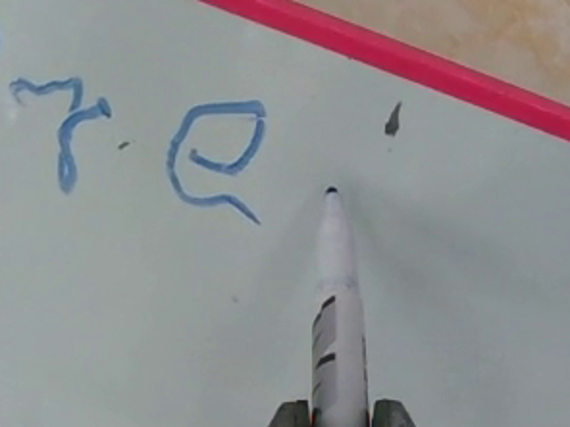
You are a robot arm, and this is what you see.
Camera-to-spot at pixel (339, 137) range in millimetres? 186 mm
Camera-to-spot at pixel (324, 266) range in millimetres? 170 mm
Camera-to-spot at pixel (280, 377) range in millimetres? 225 mm
Camera-to-spot at pixel (226, 418) range in millimetres? 237 mm
Camera-to-spot at pixel (253, 252) range in millimetres? 206 mm
Camera-to-spot at pixel (60, 168) range in millimetres? 206 mm
